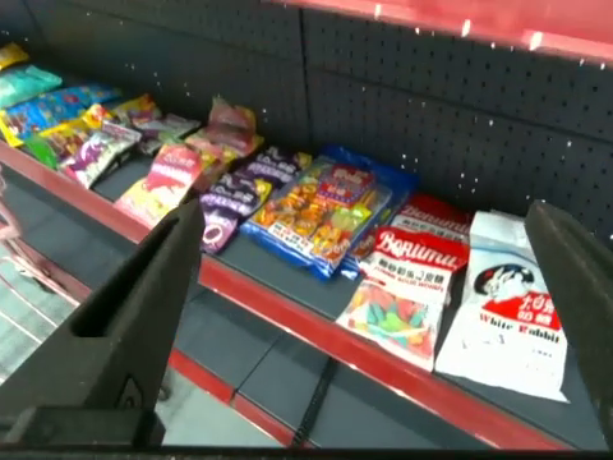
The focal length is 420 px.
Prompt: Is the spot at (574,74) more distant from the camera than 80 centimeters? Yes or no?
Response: No

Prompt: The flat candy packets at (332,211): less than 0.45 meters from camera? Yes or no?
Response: No

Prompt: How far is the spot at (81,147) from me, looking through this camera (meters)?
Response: Roughly 0.83 meters.

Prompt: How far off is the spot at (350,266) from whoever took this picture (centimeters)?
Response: 59 centimeters, roughly.

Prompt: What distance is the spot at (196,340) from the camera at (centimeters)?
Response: I'd estimate 101 centimeters.

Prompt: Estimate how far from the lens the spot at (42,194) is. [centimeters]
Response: The depth is 140 centimeters.

